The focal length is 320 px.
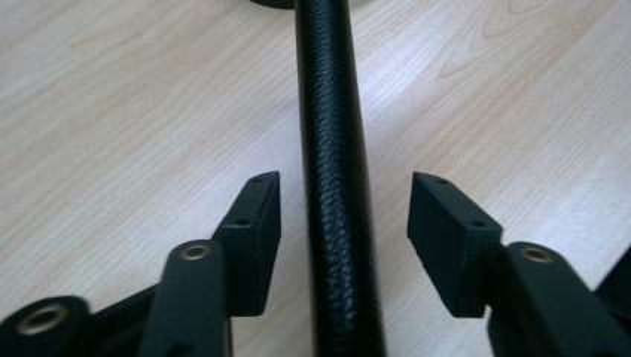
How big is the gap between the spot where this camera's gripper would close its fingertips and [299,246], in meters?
0.079

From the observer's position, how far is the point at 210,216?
195 mm

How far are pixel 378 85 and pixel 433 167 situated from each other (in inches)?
2.63

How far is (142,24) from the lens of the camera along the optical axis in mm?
254

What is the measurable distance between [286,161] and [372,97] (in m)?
0.071

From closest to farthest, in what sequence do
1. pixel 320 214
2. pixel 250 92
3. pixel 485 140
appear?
pixel 320 214, pixel 485 140, pixel 250 92

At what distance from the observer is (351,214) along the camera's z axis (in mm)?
85

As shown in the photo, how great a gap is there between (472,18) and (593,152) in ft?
0.390

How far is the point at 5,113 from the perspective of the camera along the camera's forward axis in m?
0.234

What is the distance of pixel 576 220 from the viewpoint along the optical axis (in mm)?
177

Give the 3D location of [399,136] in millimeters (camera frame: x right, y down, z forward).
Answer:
(53, -27, 203)

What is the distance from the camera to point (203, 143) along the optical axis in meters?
0.212

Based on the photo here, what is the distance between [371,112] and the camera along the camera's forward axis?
0.689 ft

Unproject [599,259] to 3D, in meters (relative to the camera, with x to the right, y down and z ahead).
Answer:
(0.150, 0.043, 0.169)

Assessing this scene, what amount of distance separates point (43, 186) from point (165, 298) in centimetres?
21.8

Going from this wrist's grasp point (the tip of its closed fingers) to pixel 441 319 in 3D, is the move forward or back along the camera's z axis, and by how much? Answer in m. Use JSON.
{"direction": "forward", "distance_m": 0.052}

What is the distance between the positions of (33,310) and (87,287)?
6.25 inches

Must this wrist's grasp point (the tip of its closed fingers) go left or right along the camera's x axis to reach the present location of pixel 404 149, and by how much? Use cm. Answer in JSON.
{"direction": "right", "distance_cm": 4.5}

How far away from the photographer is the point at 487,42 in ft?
0.727

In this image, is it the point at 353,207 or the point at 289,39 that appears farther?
the point at 289,39

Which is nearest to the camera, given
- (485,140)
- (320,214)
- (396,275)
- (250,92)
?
(320,214)

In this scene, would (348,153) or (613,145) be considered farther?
(613,145)

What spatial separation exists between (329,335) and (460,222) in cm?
4.0

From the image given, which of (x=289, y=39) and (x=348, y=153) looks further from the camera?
(x=289, y=39)

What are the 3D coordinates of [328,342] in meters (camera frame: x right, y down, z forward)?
(0.003, 0.038, 0.075)

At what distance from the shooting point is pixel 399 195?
190 mm

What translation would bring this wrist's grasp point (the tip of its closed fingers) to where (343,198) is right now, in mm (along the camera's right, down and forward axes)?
(-2, -2, -27)
